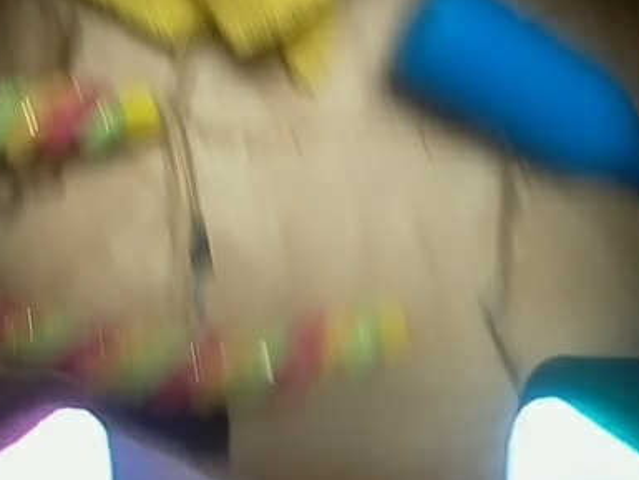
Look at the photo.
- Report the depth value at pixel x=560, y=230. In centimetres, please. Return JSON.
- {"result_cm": 20}
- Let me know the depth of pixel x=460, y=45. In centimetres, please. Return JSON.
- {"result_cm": 16}
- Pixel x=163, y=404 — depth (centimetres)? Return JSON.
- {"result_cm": 17}
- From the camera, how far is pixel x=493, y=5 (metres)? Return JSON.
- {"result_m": 0.16}
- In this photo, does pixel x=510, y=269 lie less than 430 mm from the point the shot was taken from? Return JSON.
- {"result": true}
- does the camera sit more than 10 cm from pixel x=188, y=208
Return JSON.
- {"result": true}
